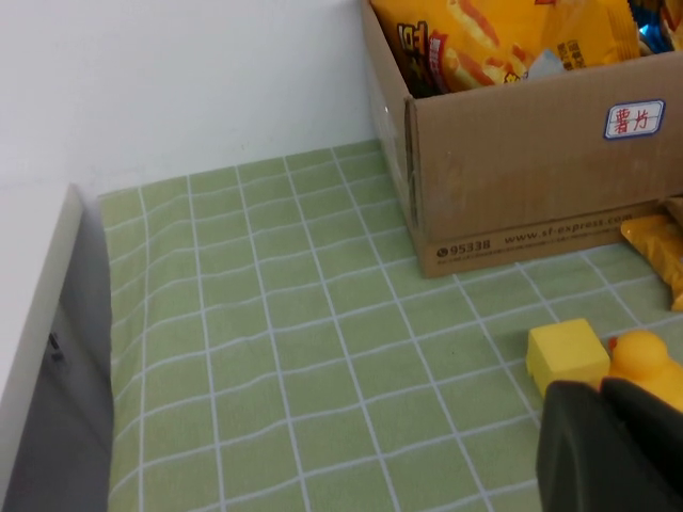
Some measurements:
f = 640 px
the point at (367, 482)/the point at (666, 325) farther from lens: point at (666, 325)
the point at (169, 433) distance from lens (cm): 44.0
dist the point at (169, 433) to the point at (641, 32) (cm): 44.4
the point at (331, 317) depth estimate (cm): 50.4
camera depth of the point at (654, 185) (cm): 47.6
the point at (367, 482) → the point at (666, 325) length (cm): 23.7
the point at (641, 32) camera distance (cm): 47.6
